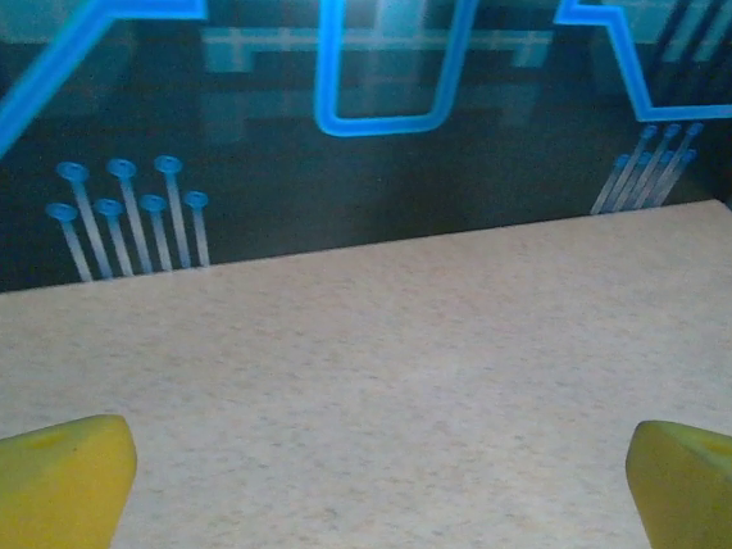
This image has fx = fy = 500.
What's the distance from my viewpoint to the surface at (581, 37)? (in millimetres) ~463 millimetres.
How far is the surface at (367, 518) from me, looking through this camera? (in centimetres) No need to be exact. ~37 centimetres.
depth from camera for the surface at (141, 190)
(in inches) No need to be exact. ~17 inches.
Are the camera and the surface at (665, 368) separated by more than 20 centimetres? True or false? True.
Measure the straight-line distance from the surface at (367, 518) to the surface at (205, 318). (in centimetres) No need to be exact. ~23 centimetres.
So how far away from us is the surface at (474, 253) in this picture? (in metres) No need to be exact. ~0.58 metres.
